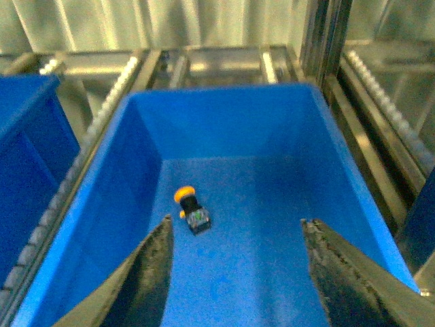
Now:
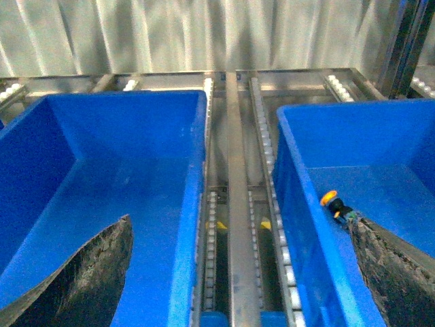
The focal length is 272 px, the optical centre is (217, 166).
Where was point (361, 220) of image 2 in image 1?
on the gripper
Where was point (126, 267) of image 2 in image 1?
on the gripper
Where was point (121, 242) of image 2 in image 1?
on the gripper
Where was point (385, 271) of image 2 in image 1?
on the gripper
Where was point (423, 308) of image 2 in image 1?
on the gripper
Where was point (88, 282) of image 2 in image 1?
on the gripper
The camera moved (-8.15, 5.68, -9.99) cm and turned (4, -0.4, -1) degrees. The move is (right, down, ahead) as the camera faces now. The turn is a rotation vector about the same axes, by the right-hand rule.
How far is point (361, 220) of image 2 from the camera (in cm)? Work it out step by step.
In image 1: it moves with the camera, so can't triangulate
Depth ≈ 9.4 cm
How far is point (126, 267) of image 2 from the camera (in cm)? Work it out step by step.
In image 1: it moves with the camera, so can't triangulate
Depth ≈ 9.7 cm
